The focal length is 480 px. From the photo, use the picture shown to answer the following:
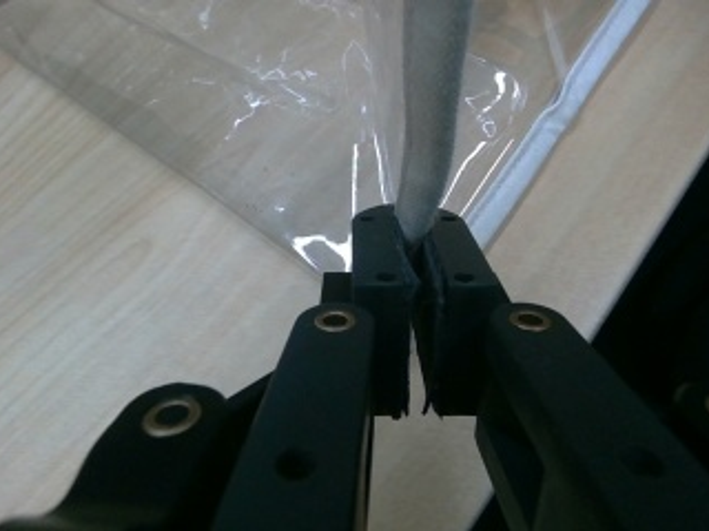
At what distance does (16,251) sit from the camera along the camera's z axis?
0.16 metres

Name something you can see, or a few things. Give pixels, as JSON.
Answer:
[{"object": "grey rim strip", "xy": [435, 109]}]

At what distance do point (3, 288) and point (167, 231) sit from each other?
0.05 m

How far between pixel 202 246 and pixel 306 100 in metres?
0.07

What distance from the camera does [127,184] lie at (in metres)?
0.17

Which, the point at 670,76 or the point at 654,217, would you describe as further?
the point at 670,76

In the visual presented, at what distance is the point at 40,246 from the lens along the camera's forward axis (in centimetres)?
16.3

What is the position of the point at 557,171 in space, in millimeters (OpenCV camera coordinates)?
(66, -31, 154)

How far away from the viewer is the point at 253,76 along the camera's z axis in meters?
0.19

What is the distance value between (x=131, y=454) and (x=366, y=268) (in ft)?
0.15

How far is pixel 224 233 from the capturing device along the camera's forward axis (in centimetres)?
15.8

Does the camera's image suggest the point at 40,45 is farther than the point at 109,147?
Yes

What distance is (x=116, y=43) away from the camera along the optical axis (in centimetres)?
20.1

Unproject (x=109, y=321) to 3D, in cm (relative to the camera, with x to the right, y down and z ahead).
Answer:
(-7.4, 1.7, 14.9)

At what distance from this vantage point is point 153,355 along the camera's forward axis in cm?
14.3

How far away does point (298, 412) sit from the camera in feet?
0.19

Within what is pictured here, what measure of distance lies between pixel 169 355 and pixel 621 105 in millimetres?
170
